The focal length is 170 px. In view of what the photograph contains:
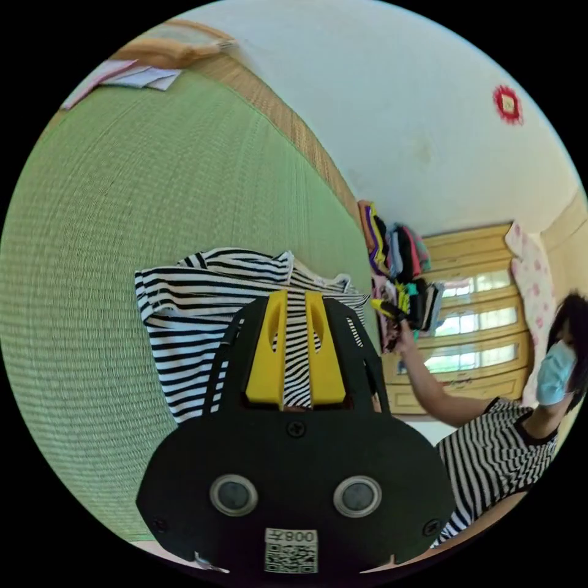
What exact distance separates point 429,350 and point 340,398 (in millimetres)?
2033

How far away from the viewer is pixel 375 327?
35.15 inches

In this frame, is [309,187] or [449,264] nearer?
[309,187]

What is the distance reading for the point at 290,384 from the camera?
28.2cm

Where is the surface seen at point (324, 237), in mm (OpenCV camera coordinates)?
(83, -178, 472)

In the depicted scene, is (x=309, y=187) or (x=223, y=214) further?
(x=309, y=187)

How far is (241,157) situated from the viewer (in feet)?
0.76

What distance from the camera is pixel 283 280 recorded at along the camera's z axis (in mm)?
281

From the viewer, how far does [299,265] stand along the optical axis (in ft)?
1.10

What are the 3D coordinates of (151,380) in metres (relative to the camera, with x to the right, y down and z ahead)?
(-0.132, 0.074, 0.114)

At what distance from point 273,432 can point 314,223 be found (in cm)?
45.9

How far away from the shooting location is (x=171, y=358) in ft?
0.43

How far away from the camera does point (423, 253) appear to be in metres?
1.26

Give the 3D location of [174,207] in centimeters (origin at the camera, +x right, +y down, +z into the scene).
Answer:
(-13.5, -10.1, 14.7)

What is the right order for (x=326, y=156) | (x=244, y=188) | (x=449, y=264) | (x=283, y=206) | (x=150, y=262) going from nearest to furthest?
(x=150, y=262)
(x=244, y=188)
(x=283, y=206)
(x=326, y=156)
(x=449, y=264)

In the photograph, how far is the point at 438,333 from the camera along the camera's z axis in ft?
4.61

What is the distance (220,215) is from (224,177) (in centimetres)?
7.0

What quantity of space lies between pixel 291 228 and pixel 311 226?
0.317 ft

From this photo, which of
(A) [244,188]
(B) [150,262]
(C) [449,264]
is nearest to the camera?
(B) [150,262]

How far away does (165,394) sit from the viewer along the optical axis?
121 millimetres

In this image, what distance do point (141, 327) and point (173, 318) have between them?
1.26 inches

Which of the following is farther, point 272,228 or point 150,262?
point 272,228

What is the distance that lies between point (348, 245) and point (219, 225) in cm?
57.8
